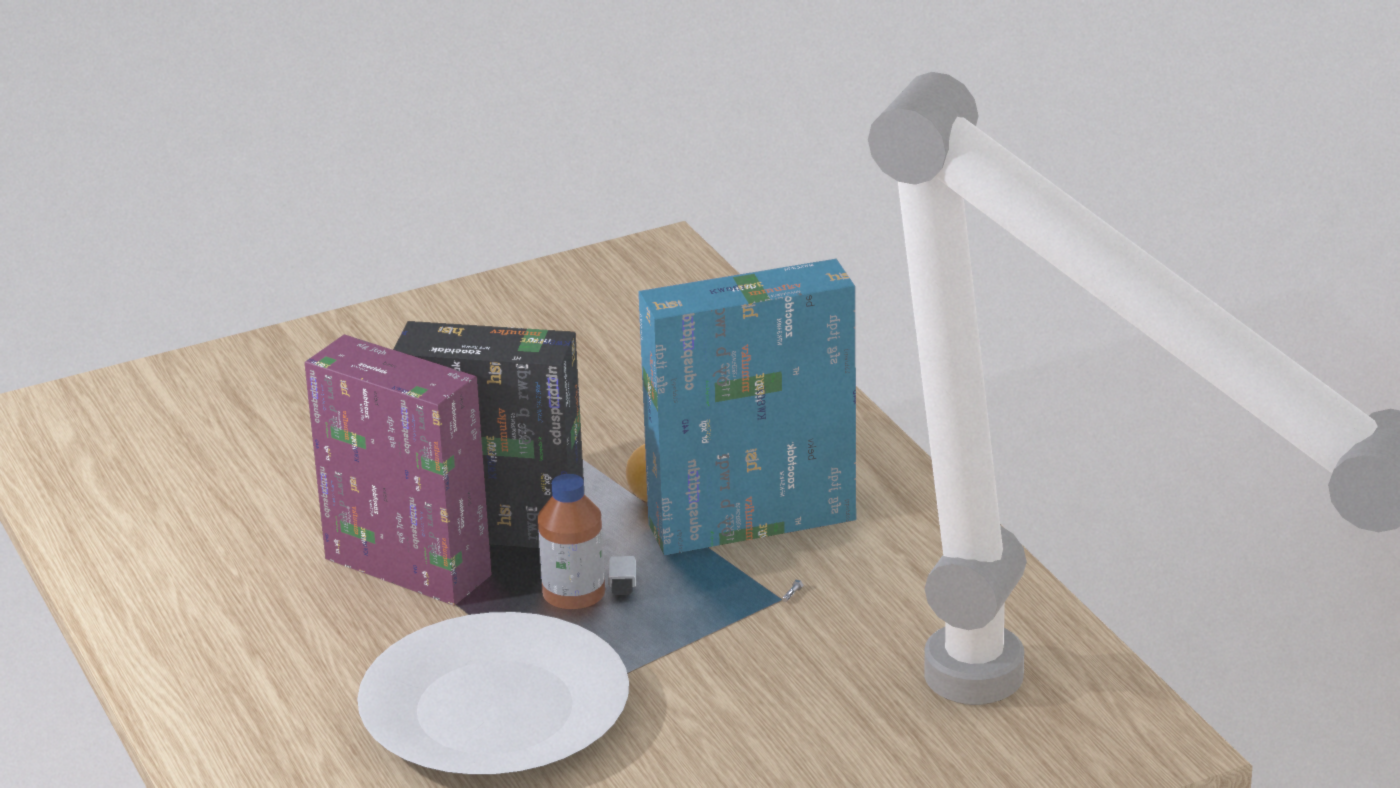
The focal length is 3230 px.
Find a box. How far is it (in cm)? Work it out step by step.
Position in the image: (749, 405)
Opposite edges: (644, 411), (855, 402)
Span in pixels = sqrt((855 - 644)^2 + (411 - 402)^2) = 211 px
Physical span ≈ 20.6 cm
Depth = focal length * physical span / span in pixels = 3230 * 20.6 / 211 = 315.3 cm
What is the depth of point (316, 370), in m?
3.027
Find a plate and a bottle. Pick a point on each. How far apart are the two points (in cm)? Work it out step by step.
Plate: at (493, 693), depth ≈ 294.5 cm
Bottle: at (571, 546), depth ≈ 302.6 cm
Gap in the image plane ≈ 14.7 cm
Depth gap = 302.6 - 294.5 = 8.1 cm
Straight-line distance = sqrt(gap in the image plane^2 + depth gap^2) = sqrt(14.7^2 + 8.1^2) = 16.8 cm
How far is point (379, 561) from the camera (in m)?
3.103
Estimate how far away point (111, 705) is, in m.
2.957
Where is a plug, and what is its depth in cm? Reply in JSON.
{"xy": [622, 574], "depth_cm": 308.7}
